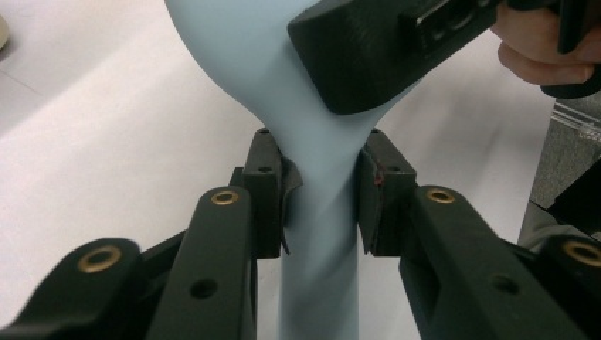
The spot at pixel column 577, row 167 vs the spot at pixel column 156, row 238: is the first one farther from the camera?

Yep

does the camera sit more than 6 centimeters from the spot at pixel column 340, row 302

Yep

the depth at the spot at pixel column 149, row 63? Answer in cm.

19.9 centimeters

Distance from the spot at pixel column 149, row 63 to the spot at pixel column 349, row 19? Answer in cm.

17.9 centimeters

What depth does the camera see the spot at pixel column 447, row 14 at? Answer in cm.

6.4 centimeters

